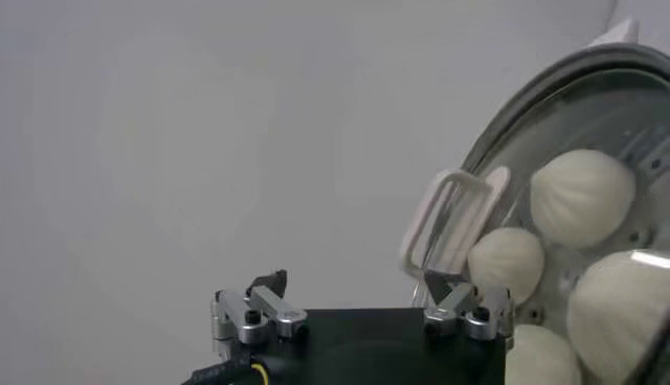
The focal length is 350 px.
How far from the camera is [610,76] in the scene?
0.778ft

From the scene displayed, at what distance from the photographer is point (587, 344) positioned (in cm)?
19.0

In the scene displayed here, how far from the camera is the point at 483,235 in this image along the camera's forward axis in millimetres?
351

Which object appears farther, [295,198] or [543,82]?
[295,198]

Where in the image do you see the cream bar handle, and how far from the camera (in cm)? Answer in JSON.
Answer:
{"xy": [451, 222], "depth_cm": 36.7}

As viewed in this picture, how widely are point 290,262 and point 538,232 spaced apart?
377 mm

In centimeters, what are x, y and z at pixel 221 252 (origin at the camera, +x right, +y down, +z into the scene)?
(-19.4, 9.4, 57.0)

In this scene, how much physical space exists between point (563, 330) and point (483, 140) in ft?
0.61

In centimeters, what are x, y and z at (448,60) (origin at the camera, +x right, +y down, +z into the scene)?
(18.7, -22.9, 58.0)

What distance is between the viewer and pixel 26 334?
0.56 meters

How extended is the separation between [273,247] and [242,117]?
8.78 inches

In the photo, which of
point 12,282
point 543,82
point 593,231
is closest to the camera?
point 593,231

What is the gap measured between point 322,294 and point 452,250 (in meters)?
0.28

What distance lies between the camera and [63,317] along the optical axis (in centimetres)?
56.6

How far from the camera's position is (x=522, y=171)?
0.33m

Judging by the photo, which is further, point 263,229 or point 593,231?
point 263,229

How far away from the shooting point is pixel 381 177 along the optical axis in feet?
1.89

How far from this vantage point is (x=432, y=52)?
579 mm
